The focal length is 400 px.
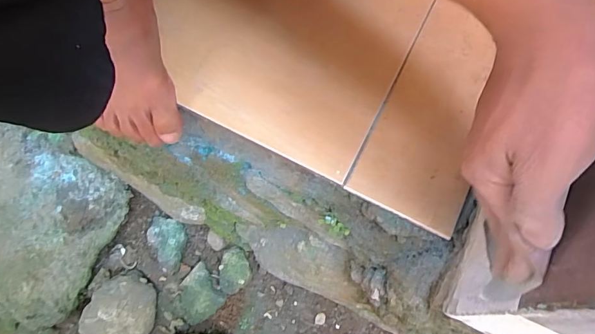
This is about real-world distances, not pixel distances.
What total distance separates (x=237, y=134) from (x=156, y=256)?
48.2 centimetres

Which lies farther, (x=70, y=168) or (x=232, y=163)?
(x=70, y=168)

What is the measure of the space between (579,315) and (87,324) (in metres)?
0.73

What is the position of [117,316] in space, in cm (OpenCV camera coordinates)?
(-31.4, 26.2, 69.1)

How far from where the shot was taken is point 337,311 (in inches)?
29.31

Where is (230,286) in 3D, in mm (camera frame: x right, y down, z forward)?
(-125, 222, 747)

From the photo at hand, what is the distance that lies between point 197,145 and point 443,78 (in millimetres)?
290

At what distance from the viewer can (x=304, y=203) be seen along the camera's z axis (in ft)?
1.54

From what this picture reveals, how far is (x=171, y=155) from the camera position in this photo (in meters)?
0.53

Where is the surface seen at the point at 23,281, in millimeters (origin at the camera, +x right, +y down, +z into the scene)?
(-485, 203, 695)

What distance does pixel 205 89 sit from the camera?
0.42 metres

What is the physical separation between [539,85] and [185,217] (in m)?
0.64

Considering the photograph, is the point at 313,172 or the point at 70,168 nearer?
the point at 313,172

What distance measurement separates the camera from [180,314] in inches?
29.61

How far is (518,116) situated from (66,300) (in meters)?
0.78

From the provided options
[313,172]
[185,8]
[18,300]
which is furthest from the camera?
[18,300]

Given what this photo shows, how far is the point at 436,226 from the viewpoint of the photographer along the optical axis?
388 mm

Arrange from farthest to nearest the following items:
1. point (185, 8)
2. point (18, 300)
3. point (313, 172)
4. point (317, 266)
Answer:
point (18, 300)
point (317, 266)
point (185, 8)
point (313, 172)

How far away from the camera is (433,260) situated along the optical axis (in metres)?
0.41

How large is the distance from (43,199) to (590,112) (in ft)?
2.67

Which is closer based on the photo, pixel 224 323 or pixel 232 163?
pixel 232 163

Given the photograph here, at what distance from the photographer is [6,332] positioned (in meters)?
0.73

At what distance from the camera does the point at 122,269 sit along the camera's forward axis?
0.77m
